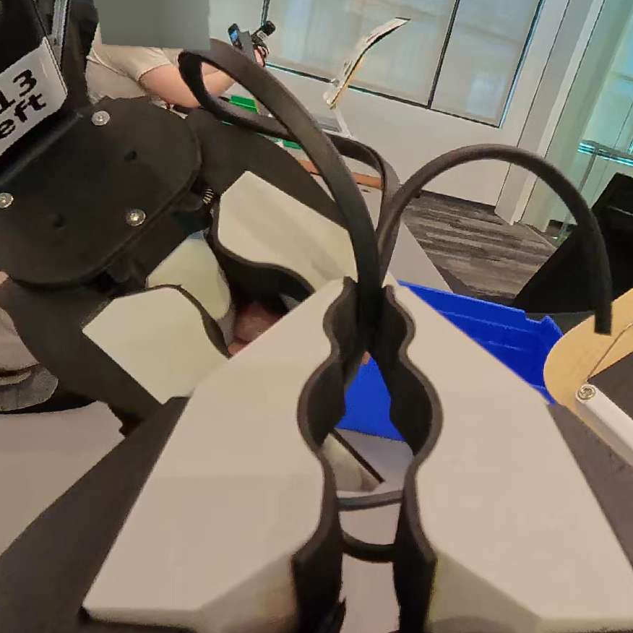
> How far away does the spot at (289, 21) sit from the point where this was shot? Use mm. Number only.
4900
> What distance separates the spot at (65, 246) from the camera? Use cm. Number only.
18.0
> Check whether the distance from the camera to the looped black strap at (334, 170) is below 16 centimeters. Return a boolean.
True
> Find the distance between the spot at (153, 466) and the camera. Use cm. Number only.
8.3
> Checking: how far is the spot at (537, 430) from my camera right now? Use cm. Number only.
8.5
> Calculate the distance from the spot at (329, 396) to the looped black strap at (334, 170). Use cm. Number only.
5.4
